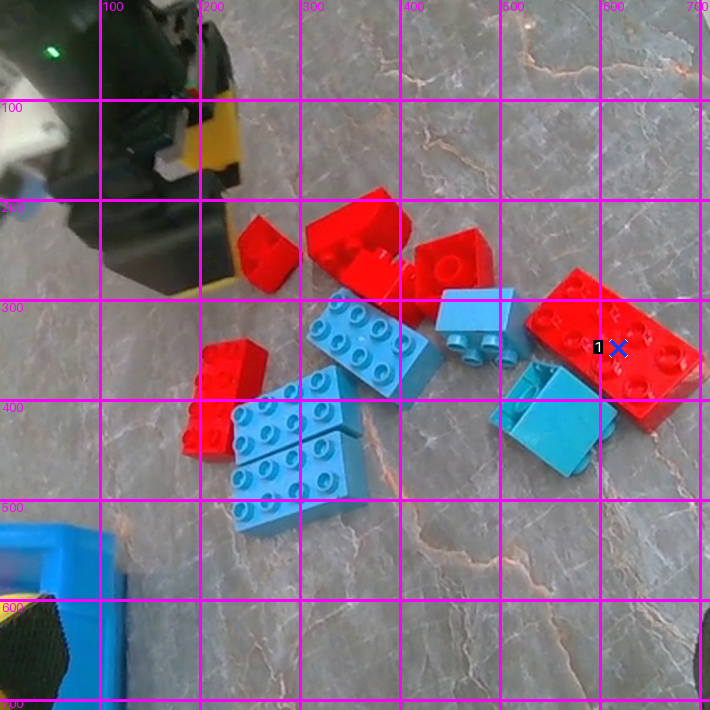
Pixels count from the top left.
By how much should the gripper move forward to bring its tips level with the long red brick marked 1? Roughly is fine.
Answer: I'd say 160 mm.
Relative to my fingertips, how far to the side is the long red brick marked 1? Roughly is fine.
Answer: Something like 89 mm to the right.
